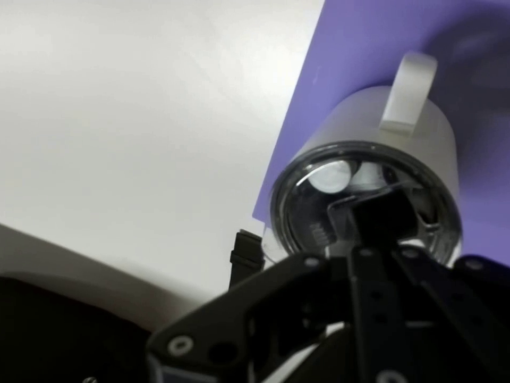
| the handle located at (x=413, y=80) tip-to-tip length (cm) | 4 |
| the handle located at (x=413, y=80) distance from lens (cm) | 16 |
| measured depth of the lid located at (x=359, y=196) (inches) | 7 |
